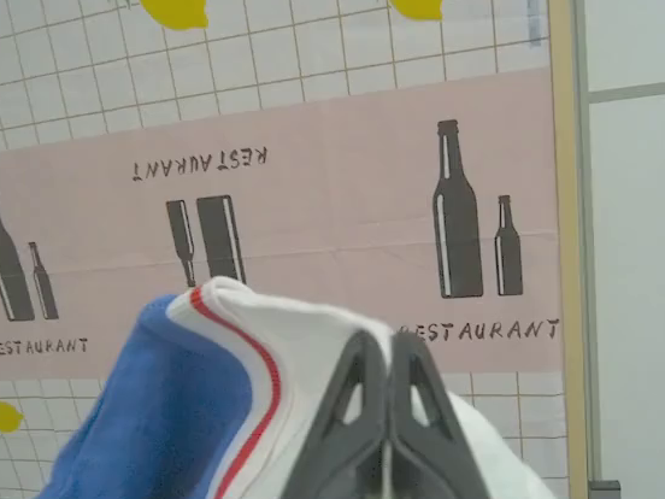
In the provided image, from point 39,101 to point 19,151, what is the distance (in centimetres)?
7.0

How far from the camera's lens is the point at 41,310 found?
0.814m

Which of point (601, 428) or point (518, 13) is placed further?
point (601, 428)

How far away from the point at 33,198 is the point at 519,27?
614mm

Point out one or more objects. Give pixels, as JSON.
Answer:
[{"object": "garment", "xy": [140, 463]}]

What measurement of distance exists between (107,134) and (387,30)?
13.90 inches

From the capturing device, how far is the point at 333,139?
64.8cm

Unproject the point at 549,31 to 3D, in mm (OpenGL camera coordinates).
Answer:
(206, 205, -561)

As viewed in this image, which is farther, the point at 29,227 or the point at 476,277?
the point at 29,227

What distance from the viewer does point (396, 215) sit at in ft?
2.103

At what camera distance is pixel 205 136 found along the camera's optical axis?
69.3 cm

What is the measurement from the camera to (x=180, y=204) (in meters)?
0.720

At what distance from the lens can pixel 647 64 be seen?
69.8cm

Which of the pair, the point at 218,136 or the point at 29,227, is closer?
the point at 218,136

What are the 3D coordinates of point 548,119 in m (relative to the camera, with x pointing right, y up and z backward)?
(0.212, 0.126, -0.575)

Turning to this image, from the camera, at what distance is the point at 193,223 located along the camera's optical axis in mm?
719

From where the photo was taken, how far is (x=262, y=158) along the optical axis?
26.66 inches

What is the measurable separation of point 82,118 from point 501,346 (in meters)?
0.556
